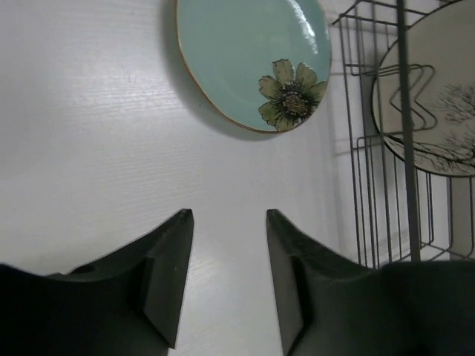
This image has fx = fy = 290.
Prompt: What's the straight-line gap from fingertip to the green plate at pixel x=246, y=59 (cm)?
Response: ~22.5 cm

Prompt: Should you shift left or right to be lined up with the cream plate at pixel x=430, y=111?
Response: right

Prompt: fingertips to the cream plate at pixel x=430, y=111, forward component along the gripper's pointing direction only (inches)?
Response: ~8.9 in

